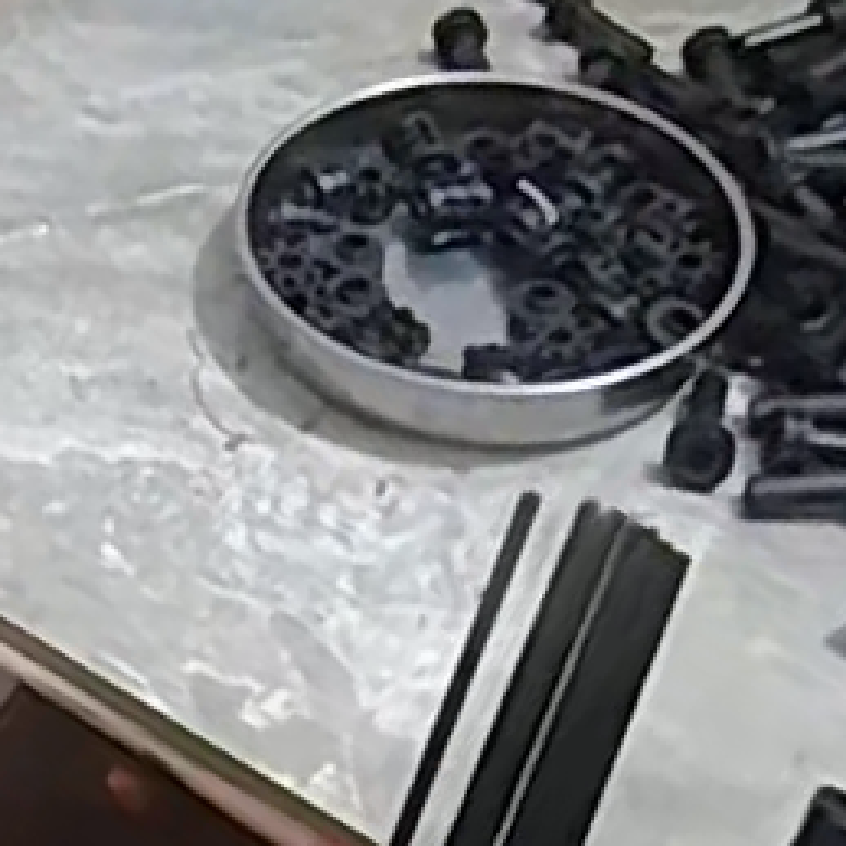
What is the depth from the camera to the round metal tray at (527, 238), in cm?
52.9
